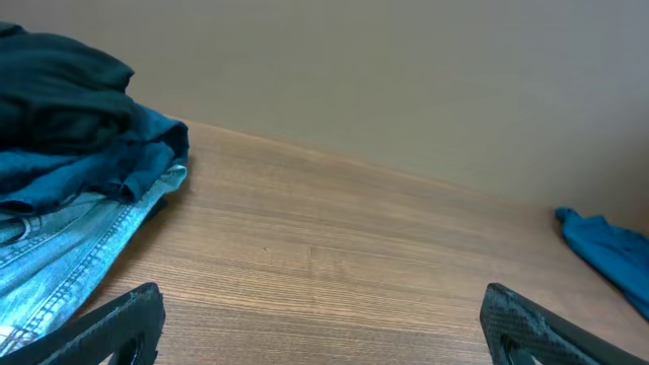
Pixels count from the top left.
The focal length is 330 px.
Along the tool's pointing axis, how far past the tip is the black garment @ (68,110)?
Options: 6.2 cm | 17.8 cm | 10.5 cm | 3.6 cm
Answer: 17.8 cm
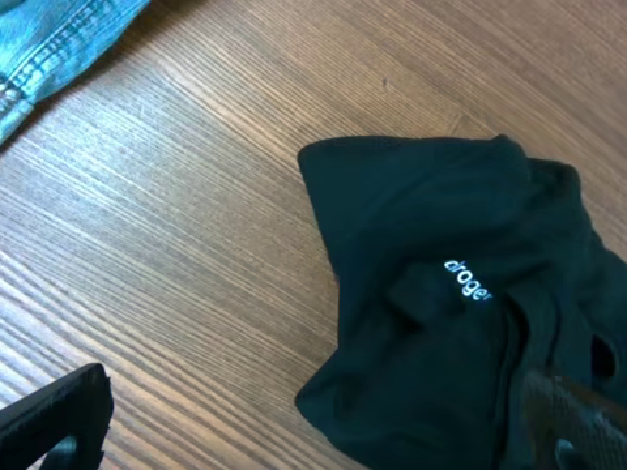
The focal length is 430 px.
Along the tool's pointing axis, how far past the tip is the black garment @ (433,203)?
Options: 14.3 cm | 7.9 cm | 4.4 cm
Answer: 14.3 cm
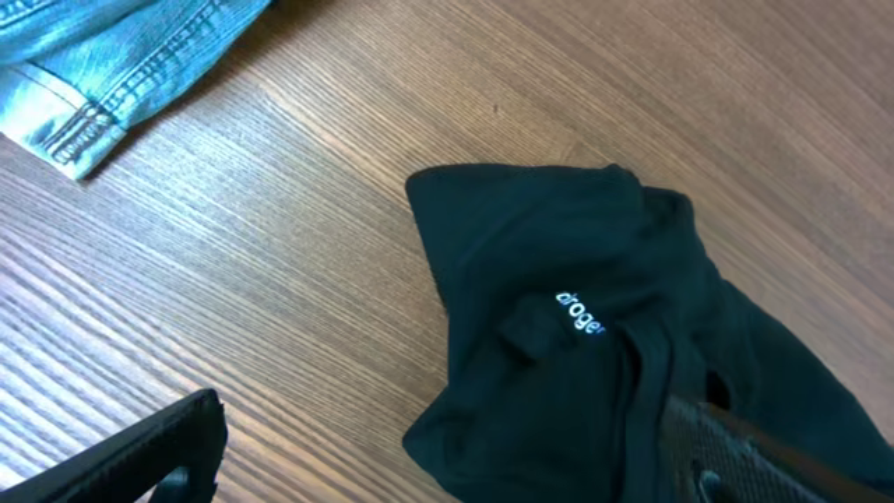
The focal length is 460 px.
Along the tool's pointing axis, how far past the tip is the black garment @ (535,431)?
Options: 2.4 cm | 5.8 cm | 3.7 cm | 9.1 cm
Answer: 9.1 cm
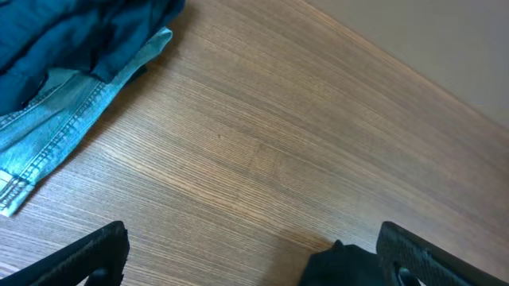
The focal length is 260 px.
Along the tool's pointing axis, how far past the tip is the dark blue garment @ (83,35)?
Options: 76.3 cm | 36.3 cm | 17.2 cm | 8.2 cm
Answer: 17.2 cm
